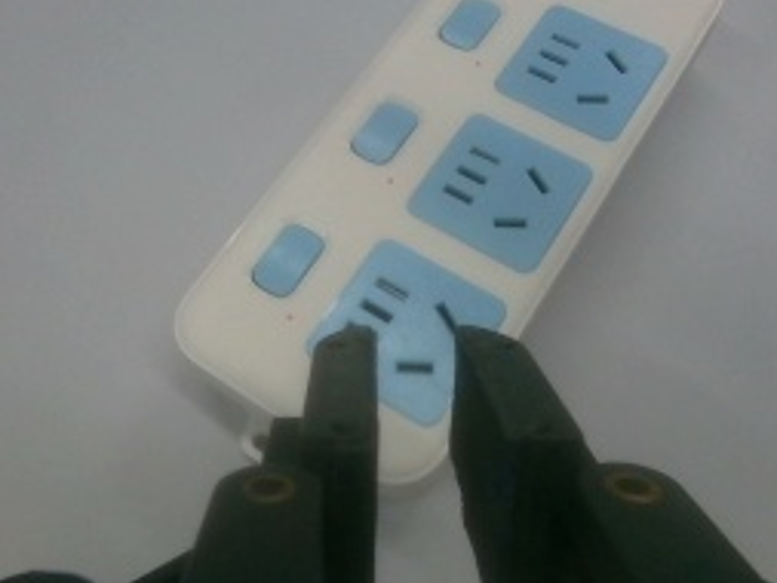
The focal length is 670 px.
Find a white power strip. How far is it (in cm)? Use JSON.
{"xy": [406, 237], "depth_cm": 16.0}
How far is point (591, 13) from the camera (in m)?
0.181
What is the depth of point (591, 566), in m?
0.066
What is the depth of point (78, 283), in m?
0.193
